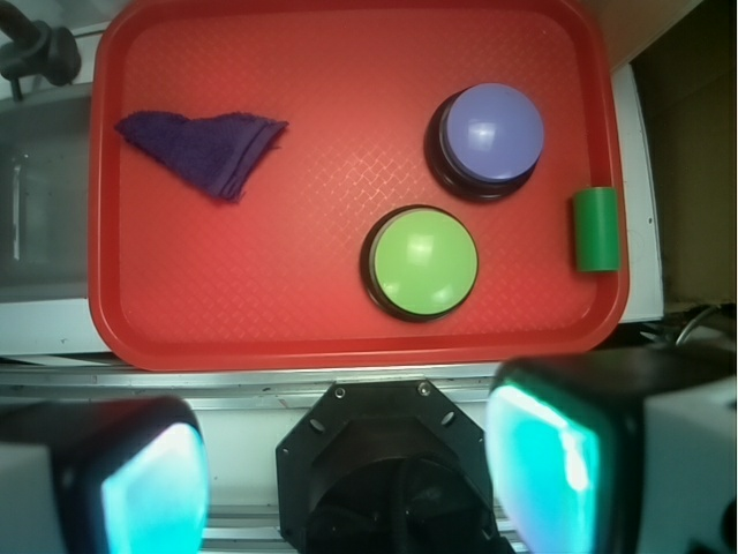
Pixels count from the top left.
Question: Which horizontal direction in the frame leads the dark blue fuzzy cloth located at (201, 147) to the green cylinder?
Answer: right

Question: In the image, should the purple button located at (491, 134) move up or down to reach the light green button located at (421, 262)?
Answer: down

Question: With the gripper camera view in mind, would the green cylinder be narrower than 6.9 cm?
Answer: yes

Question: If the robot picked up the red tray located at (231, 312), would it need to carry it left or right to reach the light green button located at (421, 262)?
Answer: right

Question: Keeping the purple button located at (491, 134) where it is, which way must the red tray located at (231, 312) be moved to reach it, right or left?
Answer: right

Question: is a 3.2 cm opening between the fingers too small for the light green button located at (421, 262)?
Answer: yes

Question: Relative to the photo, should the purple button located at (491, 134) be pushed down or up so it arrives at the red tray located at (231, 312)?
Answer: down

